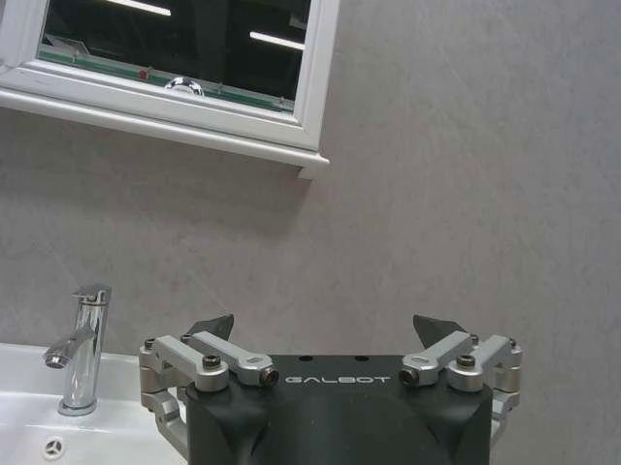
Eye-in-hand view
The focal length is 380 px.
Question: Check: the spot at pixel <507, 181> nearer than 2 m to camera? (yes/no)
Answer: Yes.

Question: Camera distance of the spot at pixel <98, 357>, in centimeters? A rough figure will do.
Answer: 58 cm.

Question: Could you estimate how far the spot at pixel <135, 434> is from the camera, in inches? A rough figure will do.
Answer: 21 in.

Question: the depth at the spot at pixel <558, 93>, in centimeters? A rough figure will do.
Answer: 83 cm.

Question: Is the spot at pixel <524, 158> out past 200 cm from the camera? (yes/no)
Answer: No.

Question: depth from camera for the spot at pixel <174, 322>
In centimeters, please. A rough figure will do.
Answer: 67 cm.

